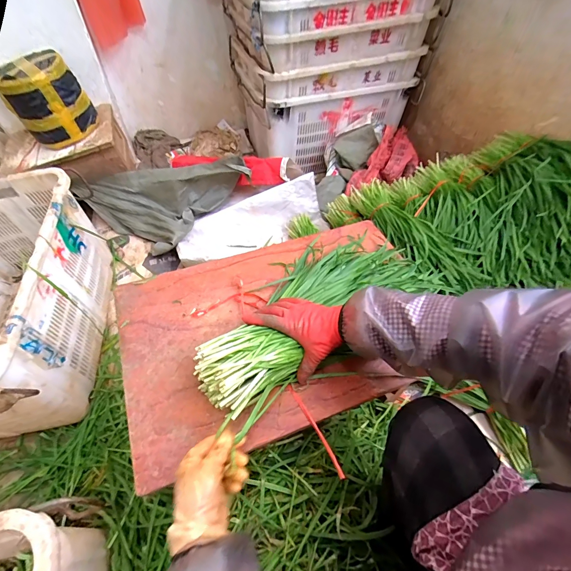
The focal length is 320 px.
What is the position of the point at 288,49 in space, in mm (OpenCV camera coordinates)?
(11, -806, 1111)

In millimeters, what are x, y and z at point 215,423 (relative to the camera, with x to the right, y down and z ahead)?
(-106, 210, 475)

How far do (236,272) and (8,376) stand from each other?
467mm

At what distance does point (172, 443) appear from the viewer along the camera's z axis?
456mm

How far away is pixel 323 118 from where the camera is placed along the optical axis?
4.432 ft

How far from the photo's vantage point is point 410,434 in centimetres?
39.9

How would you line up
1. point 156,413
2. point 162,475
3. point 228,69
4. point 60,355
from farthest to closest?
point 228,69, point 60,355, point 156,413, point 162,475

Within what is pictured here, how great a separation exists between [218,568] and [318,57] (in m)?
1.401

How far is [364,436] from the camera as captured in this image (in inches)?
24.90

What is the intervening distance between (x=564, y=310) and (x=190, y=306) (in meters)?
0.540

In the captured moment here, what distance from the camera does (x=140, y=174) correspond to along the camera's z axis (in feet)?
3.954

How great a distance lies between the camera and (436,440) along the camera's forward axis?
383 millimetres

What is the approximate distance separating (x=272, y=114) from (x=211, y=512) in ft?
4.226

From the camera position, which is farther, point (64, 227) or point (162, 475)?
point (64, 227)

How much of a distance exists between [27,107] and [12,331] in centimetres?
87.2

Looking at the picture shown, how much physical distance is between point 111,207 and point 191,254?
1.468 ft

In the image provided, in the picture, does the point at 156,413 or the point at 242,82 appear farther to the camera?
the point at 242,82

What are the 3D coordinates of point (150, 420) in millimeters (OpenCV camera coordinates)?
(-205, 206, 474)

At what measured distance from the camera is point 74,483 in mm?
725

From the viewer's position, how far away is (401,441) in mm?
407

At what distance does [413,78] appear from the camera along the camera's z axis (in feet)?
4.442

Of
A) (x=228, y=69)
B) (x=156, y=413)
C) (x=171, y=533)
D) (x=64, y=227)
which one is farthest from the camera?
(x=228, y=69)

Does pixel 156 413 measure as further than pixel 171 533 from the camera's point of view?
Yes
